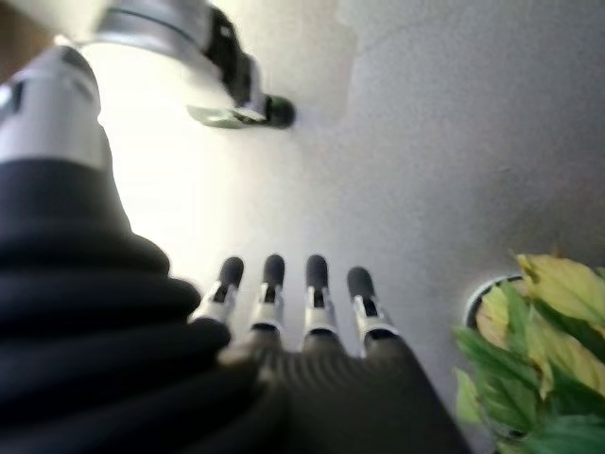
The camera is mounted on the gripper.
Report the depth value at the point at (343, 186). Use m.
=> The camera is 0.517 metres from the point at (343, 186).
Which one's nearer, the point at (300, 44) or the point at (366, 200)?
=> Should be the point at (300, 44).
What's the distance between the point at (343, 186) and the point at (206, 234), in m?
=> Around 0.279 metres, point to point.
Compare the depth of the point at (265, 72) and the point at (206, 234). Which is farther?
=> Farther: the point at (206, 234)
